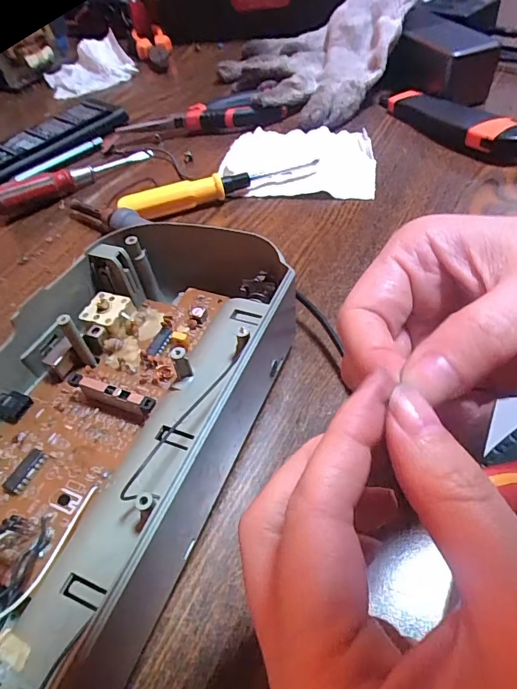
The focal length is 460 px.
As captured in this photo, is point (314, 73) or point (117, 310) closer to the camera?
point (117, 310)

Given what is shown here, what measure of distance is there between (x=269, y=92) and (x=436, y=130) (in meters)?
0.162

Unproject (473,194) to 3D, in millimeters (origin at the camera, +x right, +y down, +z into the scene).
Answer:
(158, -110, 335)

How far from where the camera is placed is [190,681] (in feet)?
0.532

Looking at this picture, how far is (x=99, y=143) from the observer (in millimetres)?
431

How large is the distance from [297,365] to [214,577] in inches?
4.47

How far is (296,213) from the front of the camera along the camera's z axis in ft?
1.129

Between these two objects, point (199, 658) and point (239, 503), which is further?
point (239, 503)

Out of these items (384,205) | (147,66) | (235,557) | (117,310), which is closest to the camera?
(235,557)

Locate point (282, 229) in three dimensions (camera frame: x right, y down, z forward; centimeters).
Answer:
(1.7, -8.3, 33.0)

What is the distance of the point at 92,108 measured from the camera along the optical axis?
468 millimetres

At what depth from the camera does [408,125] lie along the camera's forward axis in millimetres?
414

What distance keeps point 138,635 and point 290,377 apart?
0.134 metres

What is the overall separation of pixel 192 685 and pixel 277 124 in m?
0.425

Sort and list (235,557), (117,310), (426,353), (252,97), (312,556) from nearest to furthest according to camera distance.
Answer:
(312,556) → (426,353) → (235,557) → (117,310) → (252,97)

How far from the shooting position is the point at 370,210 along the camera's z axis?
0.339 meters

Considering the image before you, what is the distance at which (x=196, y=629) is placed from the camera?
17.2cm

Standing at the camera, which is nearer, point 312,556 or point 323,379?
point 312,556

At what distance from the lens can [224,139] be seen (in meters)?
0.431

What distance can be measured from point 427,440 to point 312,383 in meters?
0.143

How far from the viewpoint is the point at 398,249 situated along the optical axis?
147 mm

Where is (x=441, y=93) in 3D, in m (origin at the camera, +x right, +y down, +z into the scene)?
(0.167, -0.229, 0.415)

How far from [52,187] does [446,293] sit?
339 millimetres
